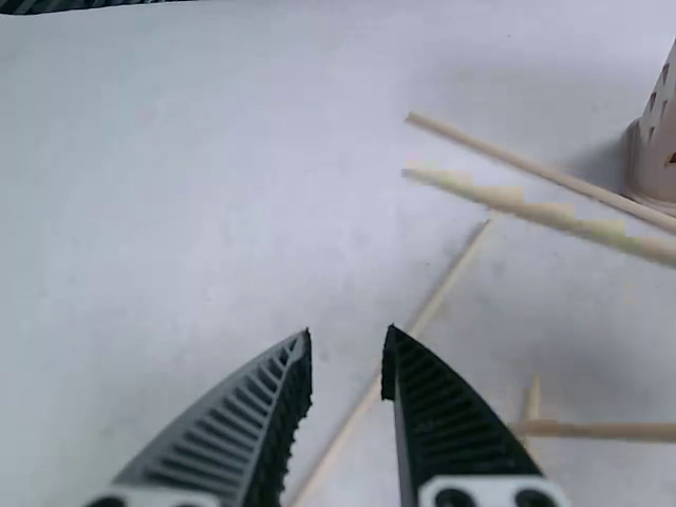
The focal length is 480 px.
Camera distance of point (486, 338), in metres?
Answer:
Roughly 0.208 metres from the viewpoint.
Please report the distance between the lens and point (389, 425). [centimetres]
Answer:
Maybe 19.3 centimetres.
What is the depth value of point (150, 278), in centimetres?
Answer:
Around 25.2 centimetres.
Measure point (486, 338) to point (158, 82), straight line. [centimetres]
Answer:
Somewhere around 29.9 centimetres.
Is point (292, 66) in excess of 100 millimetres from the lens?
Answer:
Yes
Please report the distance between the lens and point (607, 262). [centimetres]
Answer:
Depth: 22.0 centimetres.
